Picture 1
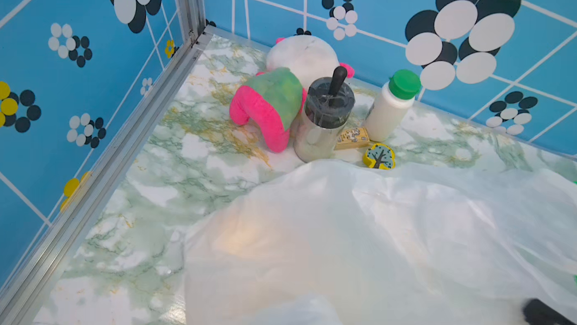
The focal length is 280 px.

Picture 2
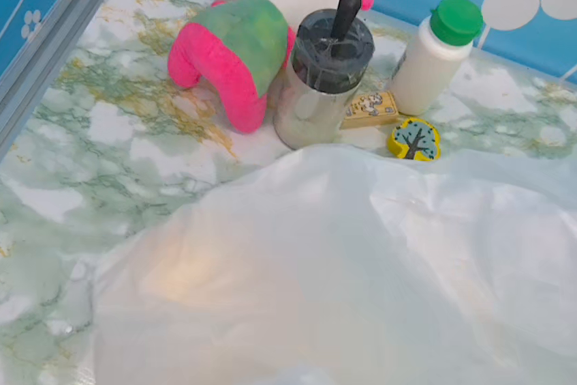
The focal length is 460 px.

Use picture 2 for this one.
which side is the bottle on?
Right
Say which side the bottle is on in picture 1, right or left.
Right
